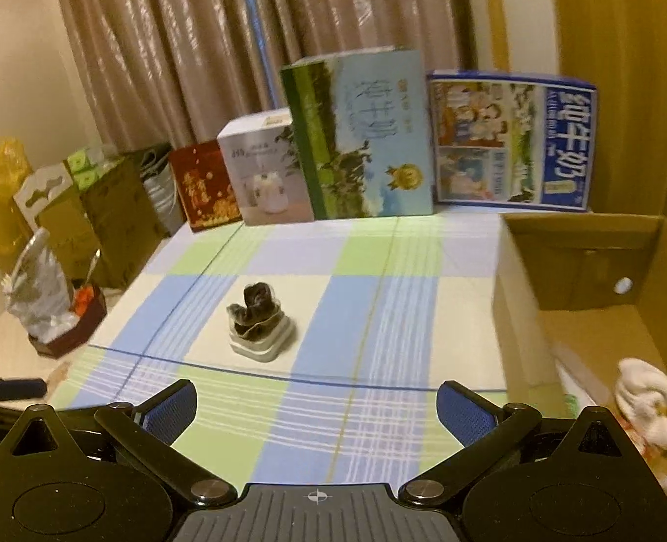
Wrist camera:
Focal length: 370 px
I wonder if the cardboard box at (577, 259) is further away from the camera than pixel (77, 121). No.
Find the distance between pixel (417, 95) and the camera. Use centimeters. Approximately 46.7 centimeters.
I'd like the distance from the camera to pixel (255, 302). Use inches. Approximately 15.3 inches.
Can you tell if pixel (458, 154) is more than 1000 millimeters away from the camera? No.
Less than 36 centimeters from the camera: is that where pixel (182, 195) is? No.
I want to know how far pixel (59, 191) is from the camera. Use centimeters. Approximately 120.3 centimeters.
